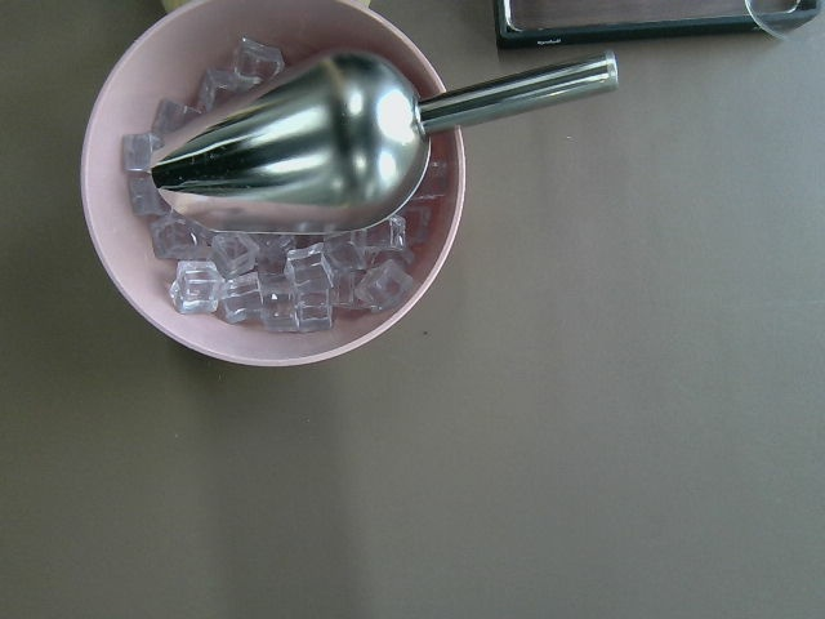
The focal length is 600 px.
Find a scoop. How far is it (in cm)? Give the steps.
Pixel: (316, 151)
Edges: (349, 51), (418, 185)
Span in pixels = √((418 − 349)² + (185 − 51)²) = 151 px
Physical span ≈ 7.4 cm
Distance from the camera = focal length × physical span / span in pixels = 600 × 7.4 / 151 = 29.4 cm
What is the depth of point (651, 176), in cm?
40.6
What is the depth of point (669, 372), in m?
0.41
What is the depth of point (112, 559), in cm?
40.3
